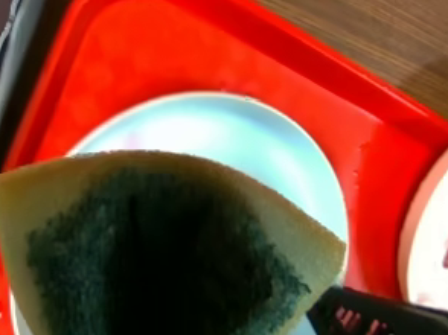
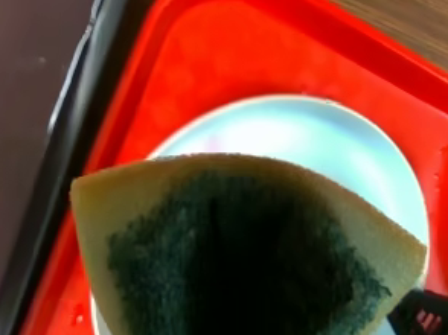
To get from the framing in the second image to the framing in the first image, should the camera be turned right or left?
right
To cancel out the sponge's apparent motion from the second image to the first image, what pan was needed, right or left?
left
